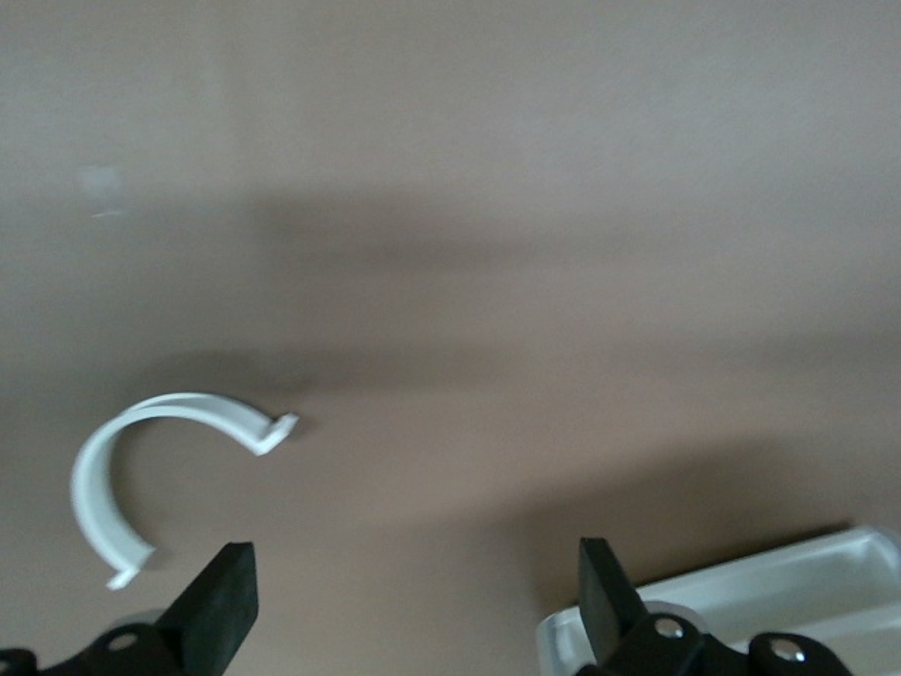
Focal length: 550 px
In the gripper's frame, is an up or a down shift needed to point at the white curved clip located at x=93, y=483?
down
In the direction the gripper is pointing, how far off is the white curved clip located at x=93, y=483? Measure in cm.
22.8 cm
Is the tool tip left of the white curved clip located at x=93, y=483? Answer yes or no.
no
